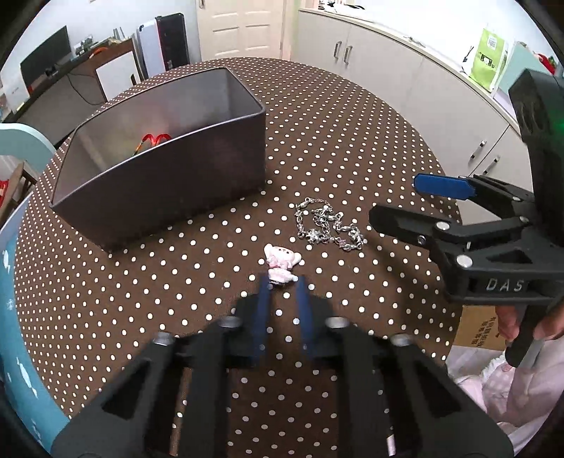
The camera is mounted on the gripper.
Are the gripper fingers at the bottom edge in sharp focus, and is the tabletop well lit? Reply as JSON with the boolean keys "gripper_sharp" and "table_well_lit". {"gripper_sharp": false, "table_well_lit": true}
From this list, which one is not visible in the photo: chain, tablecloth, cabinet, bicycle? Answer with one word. Bicycle
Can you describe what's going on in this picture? A black gripper reaches over a round table covered with a brown, white-dotted cloth, where a small pale object and a silver chain lie. A dark open container with something red inside sits nearby, and another dark mechanical device and part of a person's hand appear at the right. White cabinets, a door and a desk area are visible in the background.
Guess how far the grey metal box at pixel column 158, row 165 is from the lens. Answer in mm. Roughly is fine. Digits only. 94
